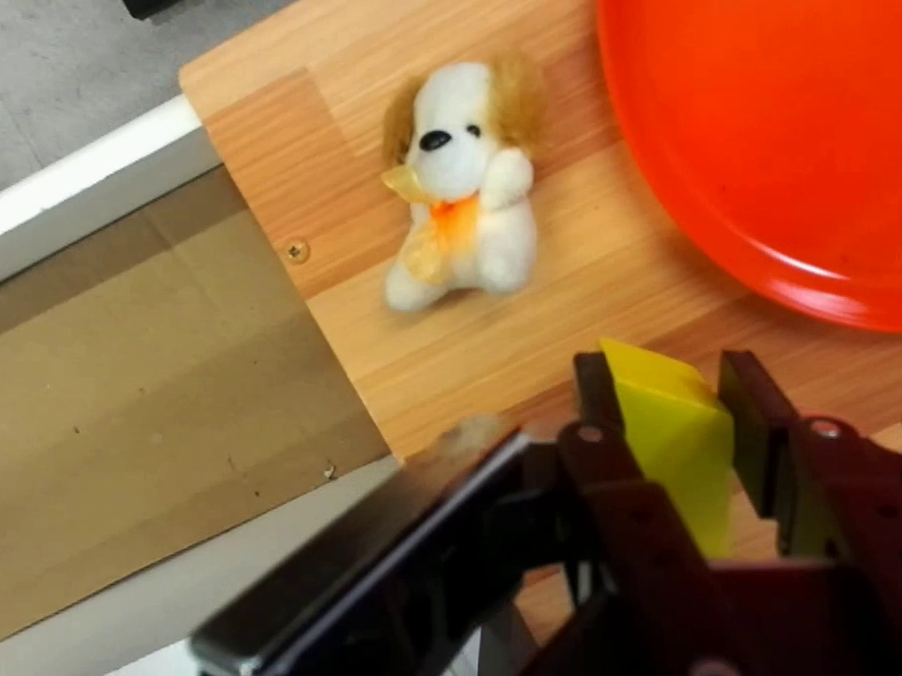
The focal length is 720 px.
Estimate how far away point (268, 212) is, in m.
0.22
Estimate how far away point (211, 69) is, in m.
0.21
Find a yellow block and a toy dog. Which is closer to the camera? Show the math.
Yellow block: at (681, 426), depth ~ 15.2 cm
Toy dog: at (466, 113), depth ~ 18.4 cm
Depths: 15.2 < 18.4
Answer: yellow block
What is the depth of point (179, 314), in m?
0.32
